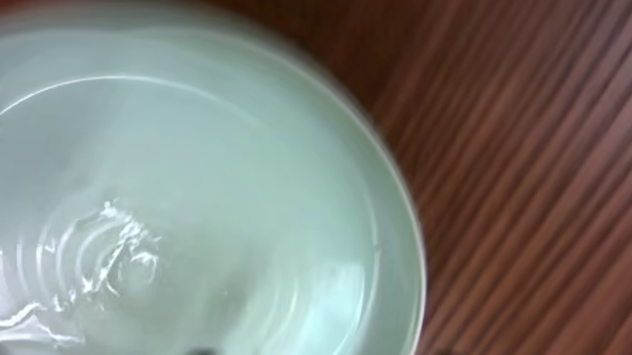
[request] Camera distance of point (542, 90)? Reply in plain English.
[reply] The distance from the camera to point (542, 90) is 17 centimetres.
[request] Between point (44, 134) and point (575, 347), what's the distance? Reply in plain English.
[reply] The distance from point (44, 134) to point (575, 347) is 23 centimetres.
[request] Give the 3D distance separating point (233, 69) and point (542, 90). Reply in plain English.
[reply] Straight-line distance, point (233, 69) to point (542, 90): 11 centimetres.
